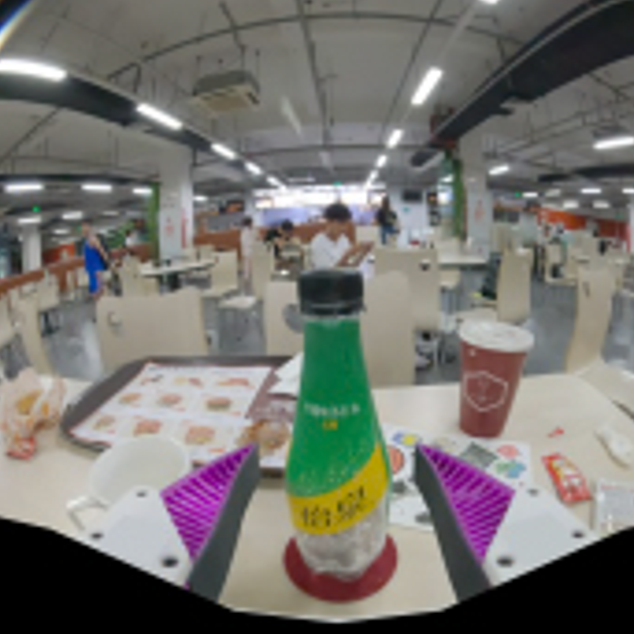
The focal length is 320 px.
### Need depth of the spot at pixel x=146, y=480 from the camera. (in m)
0.209 meters

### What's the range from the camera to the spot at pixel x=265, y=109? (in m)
4.717 meters

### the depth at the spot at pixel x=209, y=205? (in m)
7.765 meters

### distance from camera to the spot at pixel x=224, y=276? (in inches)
127.2 inches

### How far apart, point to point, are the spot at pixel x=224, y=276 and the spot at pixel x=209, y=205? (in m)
5.489 meters

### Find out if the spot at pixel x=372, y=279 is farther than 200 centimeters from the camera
no

